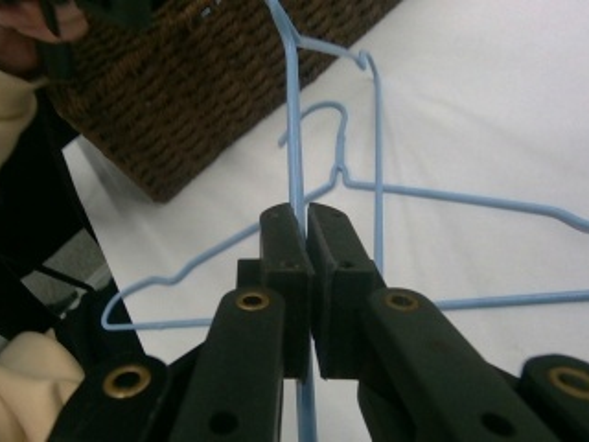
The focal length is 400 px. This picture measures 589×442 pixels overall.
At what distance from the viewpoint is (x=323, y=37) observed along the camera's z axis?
1.206ft

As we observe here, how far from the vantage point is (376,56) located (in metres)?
0.367

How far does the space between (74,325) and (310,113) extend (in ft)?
1.060

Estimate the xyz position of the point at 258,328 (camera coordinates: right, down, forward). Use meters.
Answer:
(-0.006, 0.018, 0.065)

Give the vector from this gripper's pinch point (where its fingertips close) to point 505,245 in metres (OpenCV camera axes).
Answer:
(0.116, 0.007, 0.116)

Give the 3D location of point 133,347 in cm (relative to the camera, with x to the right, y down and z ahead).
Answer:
(-14.8, 11.6, 35.6)

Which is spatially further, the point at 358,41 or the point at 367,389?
the point at 358,41

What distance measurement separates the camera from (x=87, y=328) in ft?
1.285

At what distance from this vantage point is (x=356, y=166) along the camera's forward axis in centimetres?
30.4

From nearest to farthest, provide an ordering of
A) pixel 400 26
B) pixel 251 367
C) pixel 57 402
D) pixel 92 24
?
1. pixel 251 367
2. pixel 57 402
3. pixel 400 26
4. pixel 92 24

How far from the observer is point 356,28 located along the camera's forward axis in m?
0.382

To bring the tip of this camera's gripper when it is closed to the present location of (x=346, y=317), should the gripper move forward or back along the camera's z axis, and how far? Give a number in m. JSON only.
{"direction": "back", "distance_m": 0.034}

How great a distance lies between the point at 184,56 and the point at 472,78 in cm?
22.0

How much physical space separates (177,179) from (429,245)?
228 mm

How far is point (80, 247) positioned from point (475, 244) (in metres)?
1.371

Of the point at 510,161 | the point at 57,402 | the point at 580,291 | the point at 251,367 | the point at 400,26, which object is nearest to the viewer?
the point at 251,367

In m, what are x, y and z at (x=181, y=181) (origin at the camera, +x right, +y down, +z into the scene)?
(-0.106, -0.037, 0.366)

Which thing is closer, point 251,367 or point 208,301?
point 251,367

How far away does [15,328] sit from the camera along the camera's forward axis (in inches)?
17.77

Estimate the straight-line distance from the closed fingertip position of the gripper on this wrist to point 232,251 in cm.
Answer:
19.9

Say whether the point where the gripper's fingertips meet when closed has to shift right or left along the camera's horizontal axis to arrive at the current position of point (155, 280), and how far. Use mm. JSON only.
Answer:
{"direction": "left", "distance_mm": 112}

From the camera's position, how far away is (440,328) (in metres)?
0.067

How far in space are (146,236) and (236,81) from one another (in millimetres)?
160

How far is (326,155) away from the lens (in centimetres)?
32.3

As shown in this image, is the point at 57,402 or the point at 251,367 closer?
the point at 251,367

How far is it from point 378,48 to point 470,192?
0.184 m

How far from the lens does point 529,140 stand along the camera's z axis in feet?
0.852
